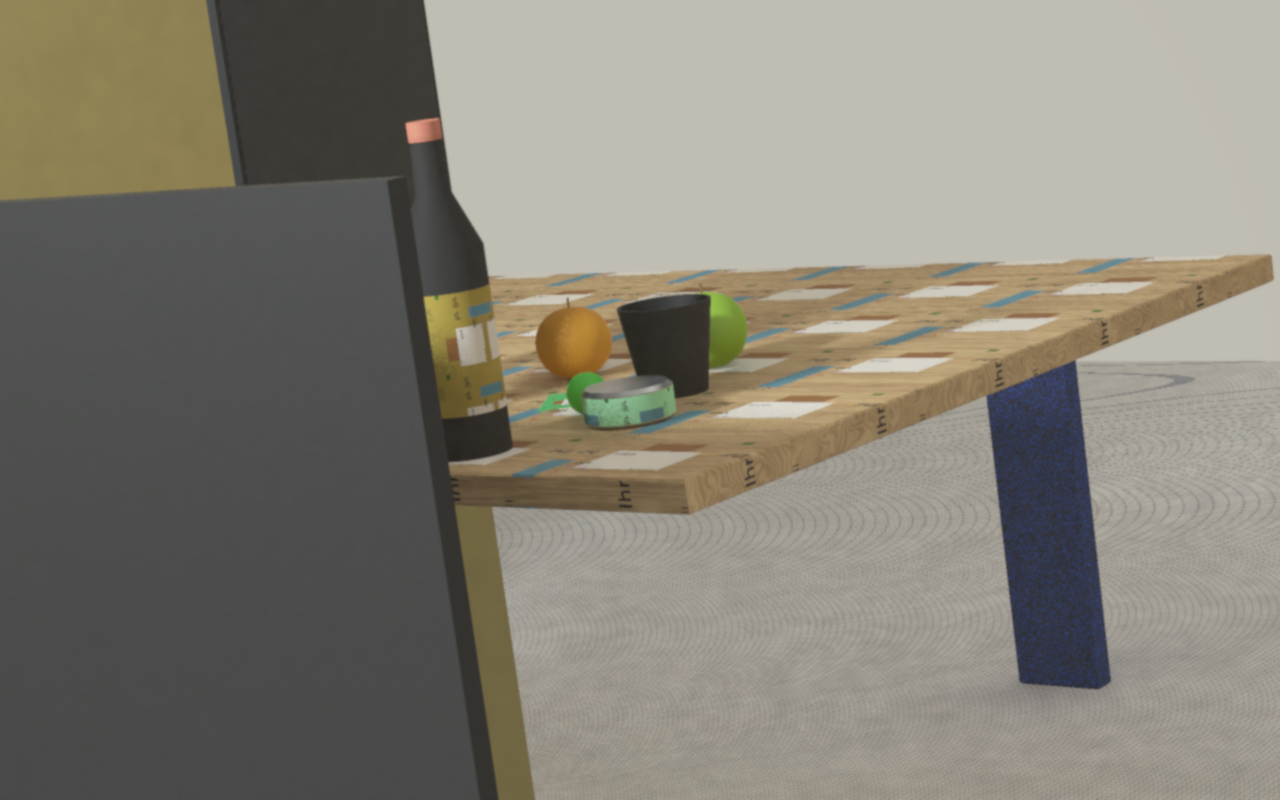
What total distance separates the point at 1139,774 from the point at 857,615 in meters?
1.18

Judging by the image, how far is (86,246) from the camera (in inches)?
91.18

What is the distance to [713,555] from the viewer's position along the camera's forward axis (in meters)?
6.05

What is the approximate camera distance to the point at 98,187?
3451 mm

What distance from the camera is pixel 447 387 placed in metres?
2.57

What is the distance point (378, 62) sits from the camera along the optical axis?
299.2 centimetres

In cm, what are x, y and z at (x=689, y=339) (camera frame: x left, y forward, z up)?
(-4.7, 273.7, 5.7)

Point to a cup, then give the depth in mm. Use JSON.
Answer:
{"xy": [670, 339], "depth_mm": 2731}

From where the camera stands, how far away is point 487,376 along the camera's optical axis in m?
2.58

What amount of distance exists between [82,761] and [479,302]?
20.65 inches

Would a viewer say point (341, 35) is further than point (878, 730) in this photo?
No

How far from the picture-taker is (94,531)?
94.05 inches

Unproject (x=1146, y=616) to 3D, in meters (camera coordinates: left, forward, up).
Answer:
(-0.895, 5.130, -0.382)

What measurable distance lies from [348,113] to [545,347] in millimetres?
305

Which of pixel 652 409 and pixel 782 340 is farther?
pixel 782 340

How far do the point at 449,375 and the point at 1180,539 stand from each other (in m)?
3.32

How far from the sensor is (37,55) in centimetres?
338.1

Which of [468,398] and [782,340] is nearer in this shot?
[468,398]
